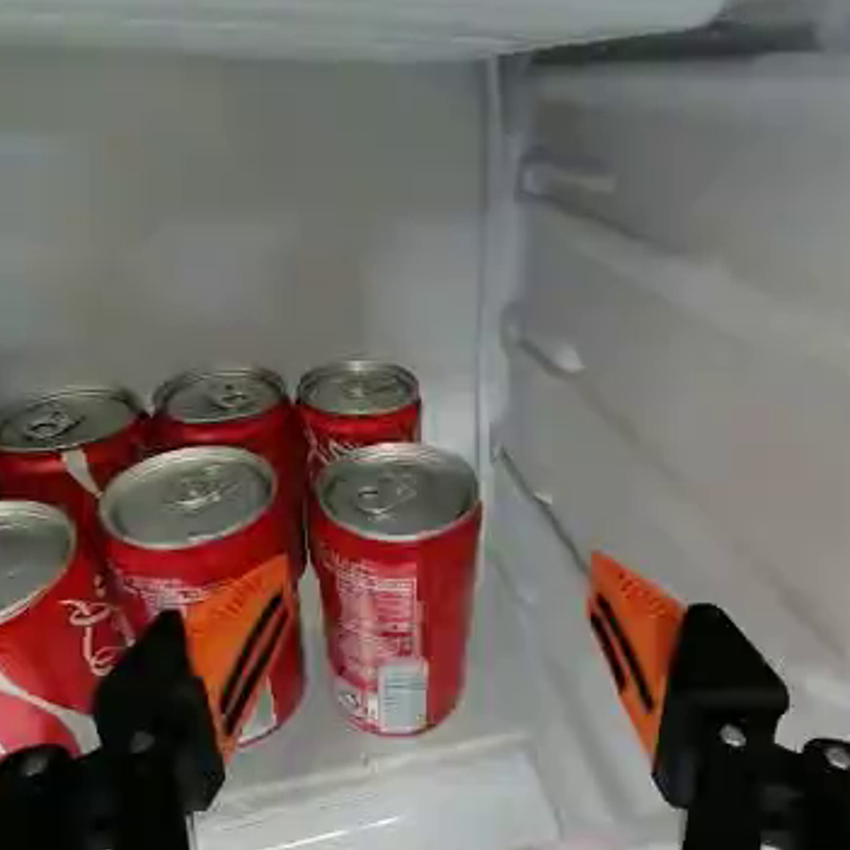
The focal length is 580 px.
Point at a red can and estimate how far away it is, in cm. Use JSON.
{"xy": [398, 504], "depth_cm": 18.7}
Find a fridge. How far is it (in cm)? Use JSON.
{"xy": [751, 194], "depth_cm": 17.5}
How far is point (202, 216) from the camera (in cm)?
31.2
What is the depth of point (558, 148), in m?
0.288
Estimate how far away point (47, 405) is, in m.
0.231
